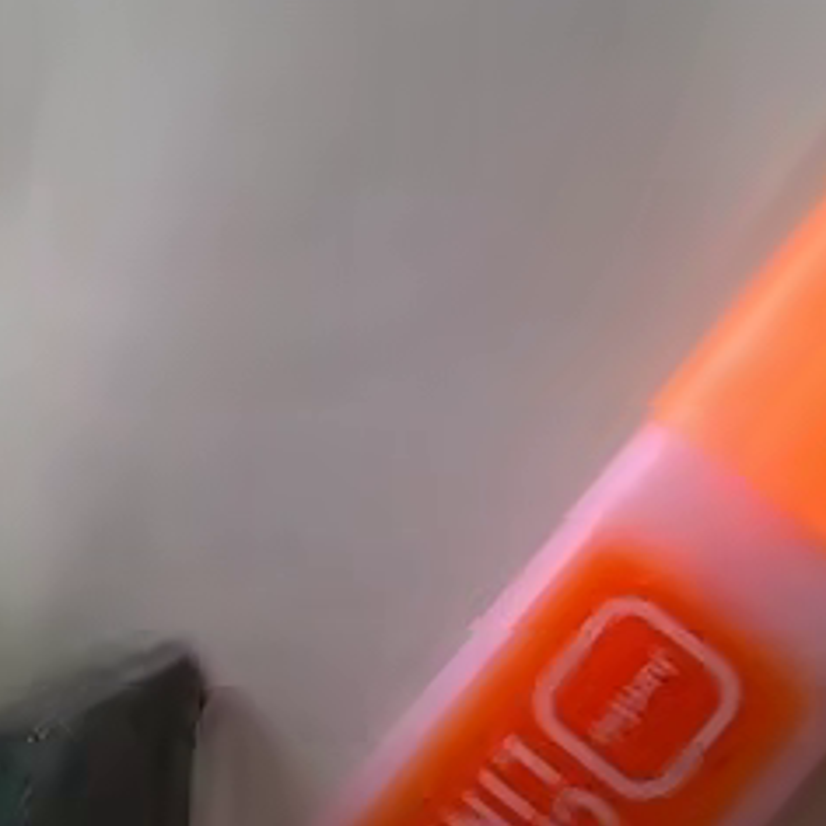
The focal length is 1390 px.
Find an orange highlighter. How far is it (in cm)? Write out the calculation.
Position in the image: (810, 488)
Edges: (497, 600), (768, 816)
Apparent size = √((768 − 497)² + (816 − 600)²) = 347 px
Actual size ≈ 2.3 cm
Depth = focal length × actual size ÷ apparent size = 1390 × 2.3 ÷ 347 = 9.2 cm
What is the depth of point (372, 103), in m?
0.111
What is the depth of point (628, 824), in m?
0.090
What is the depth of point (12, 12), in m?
0.112
